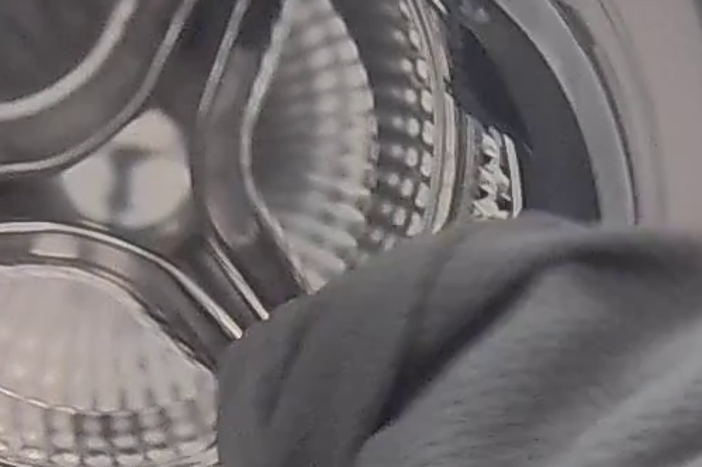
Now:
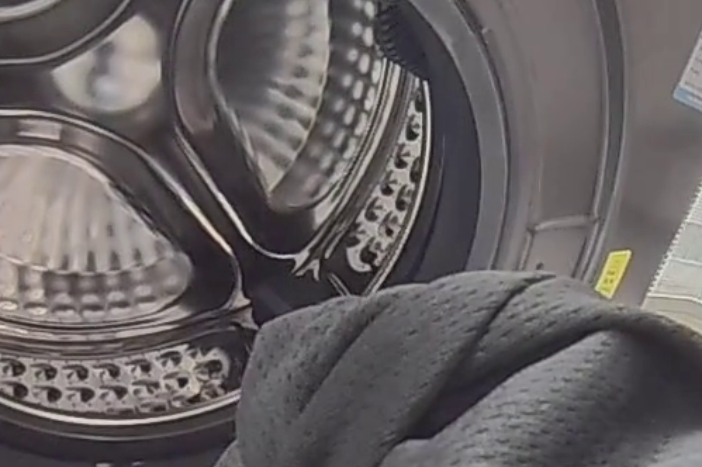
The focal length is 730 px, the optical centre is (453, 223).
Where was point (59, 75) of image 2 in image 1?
[72, 181]
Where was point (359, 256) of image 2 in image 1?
hidden
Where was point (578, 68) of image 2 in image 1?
out of view
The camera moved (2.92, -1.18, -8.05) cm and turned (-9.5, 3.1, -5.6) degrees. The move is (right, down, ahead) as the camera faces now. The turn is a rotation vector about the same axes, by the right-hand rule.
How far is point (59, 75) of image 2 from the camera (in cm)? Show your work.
Match in image 1: (72, 181)
Lens distortion: too large to triangulate
Depth by eye ≈ 48.2 cm
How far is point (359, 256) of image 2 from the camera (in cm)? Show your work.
Match in image 1: hidden, so can't triangulate
Depth by eye ≈ 64.6 cm
